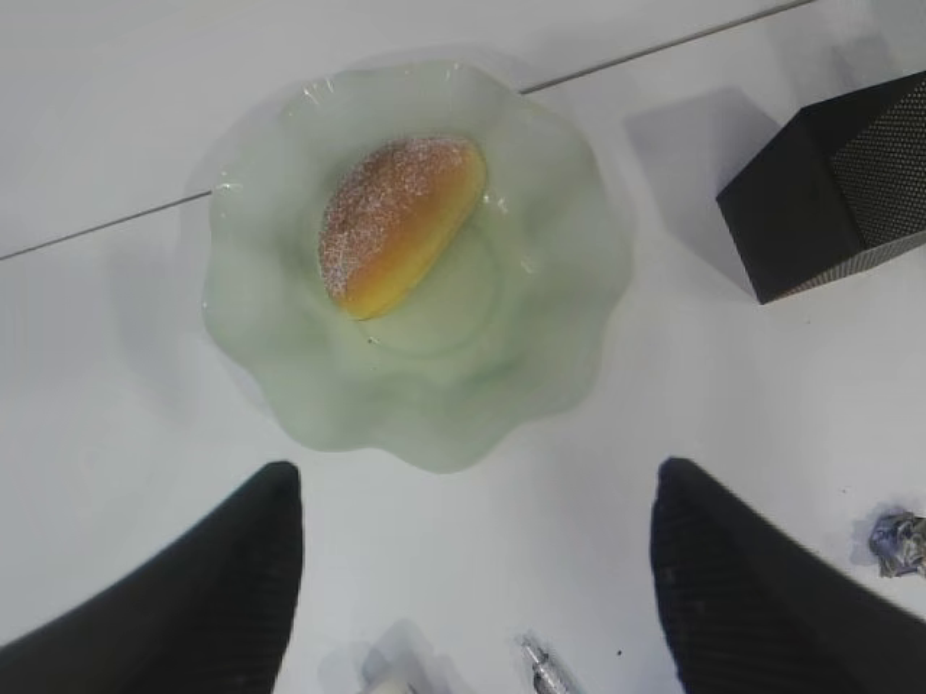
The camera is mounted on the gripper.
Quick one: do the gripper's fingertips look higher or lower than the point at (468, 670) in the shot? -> higher
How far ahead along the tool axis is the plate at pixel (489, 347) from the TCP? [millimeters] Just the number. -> 276
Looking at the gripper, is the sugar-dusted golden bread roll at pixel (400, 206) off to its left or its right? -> left
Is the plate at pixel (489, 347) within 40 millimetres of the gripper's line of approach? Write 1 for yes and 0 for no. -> 0
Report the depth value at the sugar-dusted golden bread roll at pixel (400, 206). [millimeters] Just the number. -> 359
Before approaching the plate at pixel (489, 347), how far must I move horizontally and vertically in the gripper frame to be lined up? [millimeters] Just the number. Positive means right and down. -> (11, 88)
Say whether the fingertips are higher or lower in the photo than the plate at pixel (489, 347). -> lower
